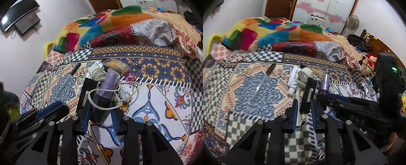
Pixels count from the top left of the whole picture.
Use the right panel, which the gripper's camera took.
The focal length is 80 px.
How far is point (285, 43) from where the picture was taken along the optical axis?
0.33 meters

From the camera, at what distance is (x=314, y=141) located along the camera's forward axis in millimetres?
121

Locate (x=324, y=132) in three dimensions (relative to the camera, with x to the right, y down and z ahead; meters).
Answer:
(0.020, 0.050, 0.063)

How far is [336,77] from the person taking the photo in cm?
26.1

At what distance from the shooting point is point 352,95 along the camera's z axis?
8.86 inches

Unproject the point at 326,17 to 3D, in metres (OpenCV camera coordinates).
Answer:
(0.545, -1.633, 1.438)

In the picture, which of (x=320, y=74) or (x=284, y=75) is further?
(x=320, y=74)

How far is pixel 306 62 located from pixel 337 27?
2.19 m

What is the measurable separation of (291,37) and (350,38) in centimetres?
119.3

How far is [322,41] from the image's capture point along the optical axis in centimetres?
36.2

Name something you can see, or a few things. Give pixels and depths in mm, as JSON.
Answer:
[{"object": "patterned bedspread", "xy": [244, 88], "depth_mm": 154}, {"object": "pen", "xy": [264, 81], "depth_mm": 182}]

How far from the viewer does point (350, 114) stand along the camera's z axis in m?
0.07

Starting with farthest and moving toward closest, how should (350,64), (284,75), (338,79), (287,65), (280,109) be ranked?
1. (350,64)
2. (338,79)
3. (287,65)
4. (284,75)
5. (280,109)

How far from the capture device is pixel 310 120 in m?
0.15

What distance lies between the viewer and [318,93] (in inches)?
6.36

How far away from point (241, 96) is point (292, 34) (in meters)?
0.34

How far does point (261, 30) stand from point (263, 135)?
1.767ft

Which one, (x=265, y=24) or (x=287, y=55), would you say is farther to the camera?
(x=265, y=24)
